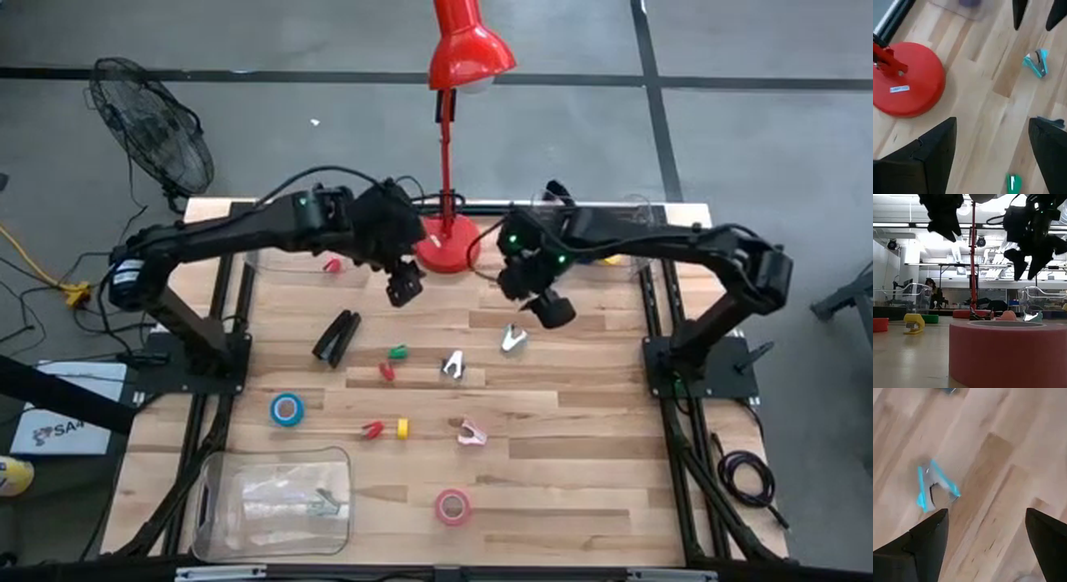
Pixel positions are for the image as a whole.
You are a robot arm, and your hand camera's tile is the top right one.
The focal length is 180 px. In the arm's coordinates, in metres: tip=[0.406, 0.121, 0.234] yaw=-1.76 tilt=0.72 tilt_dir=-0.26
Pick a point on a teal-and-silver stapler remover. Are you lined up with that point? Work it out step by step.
Teal-and-silver stapler remover: at (1036, 61)
Where the gripper would land if lowered straight down: (976, 153)
Gap right in the picture ~ 0.128 m
Gap up in the picture ~ 0.185 m
Picture right, in the arm's axes = (cos(yaw), sin(yaw)) = (cos(-1.76), sin(-1.76)) = (-0.188, -0.982)
Picture up, in the arm's axes = (-sin(yaw), cos(yaw)) = (0.982, -0.188)
Move = gap right * picture right + gap up * picture up = 0.128 * (-0.188, -0.982) + 0.185 * (0.982, -0.188) = (0.158, -0.160) m
Goal = tip + move = (0.406, 0.121) + (0.158, -0.160) = (0.564, -0.039) m
Length of the move = sqrt(0.158**2 + (-0.160)**2) = 0.225 m
Lined up (within 0.02 m)? 0.225 >= 0.02, so no
